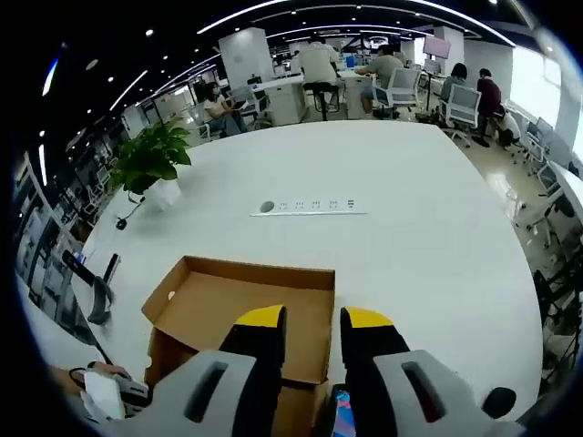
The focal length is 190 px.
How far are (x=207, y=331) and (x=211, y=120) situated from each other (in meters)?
2.829

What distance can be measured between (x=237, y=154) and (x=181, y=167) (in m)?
0.387

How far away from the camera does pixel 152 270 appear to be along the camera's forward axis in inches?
16.45

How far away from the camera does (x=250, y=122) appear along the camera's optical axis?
277.6cm

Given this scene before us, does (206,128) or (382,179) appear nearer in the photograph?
(382,179)

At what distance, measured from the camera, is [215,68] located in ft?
11.488

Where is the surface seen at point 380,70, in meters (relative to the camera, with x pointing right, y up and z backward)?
(0.952, 1.946, -1.753)

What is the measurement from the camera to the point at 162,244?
483 millimetres

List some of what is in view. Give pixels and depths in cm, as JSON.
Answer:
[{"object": "long white power strip", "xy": [308, 208], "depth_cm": 47.0}, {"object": "raised lid", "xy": [241, 305], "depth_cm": 27.7}, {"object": "potted plant", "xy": [150, 159], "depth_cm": 44.8}]

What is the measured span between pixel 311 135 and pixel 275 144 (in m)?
0.155

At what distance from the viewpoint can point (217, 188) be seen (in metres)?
0.611

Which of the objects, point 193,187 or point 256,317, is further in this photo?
point 193,187

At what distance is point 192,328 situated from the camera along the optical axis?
0.231m

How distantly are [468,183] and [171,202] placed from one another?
1042 mm

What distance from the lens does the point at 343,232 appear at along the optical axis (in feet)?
1.323

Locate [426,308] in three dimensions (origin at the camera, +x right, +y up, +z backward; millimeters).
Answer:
(211, -151, -263)

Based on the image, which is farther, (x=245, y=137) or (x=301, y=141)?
(x=245, y=137)

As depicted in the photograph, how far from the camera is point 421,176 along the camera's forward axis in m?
0.482
